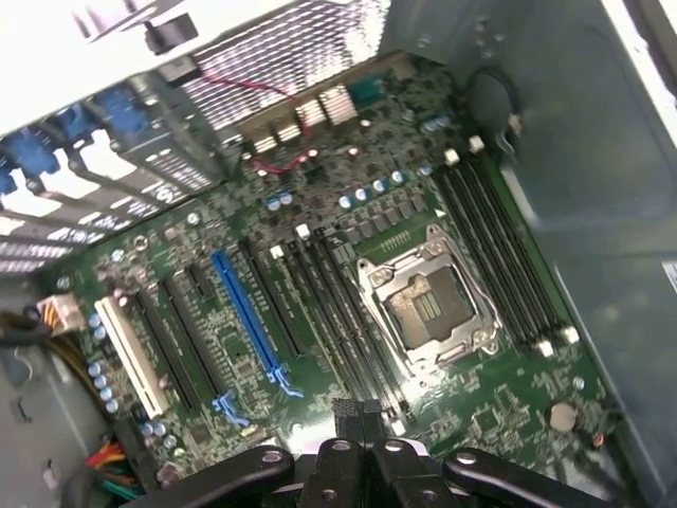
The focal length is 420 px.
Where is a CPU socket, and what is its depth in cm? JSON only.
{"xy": [434, 312], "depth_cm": 29.7}
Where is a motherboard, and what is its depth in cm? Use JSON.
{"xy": [372, 269], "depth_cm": 29.4}
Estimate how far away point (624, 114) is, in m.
0.174
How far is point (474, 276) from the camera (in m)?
0.298
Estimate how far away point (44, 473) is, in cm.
22.4
